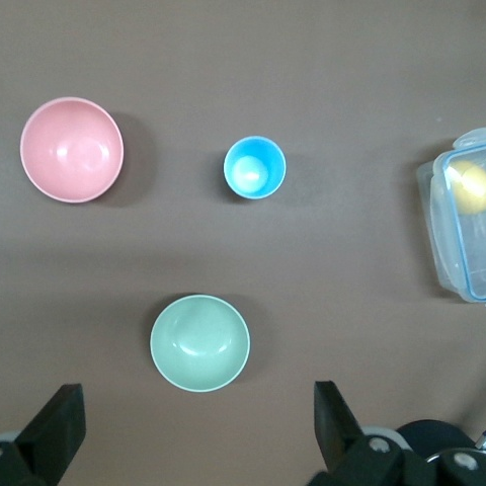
Can you tell me how I should move the hand, sideways, vertically and forward or back, to get to the blue bowl at [254, 162]? (Unit: centimetres) right: 5.4 centimetres; up: 12.9 centimetres; forward: 40.2 centimetres
The green bowl at [199, 343], left or right of the fingertips, and how much? (Unit: centimetres) left: 2.3 centimetres
What forward distance along the tool axis separates the fingertips from the green bowl at [199, 343]? (Unit: centimetres) approximately 39.1 centimetres
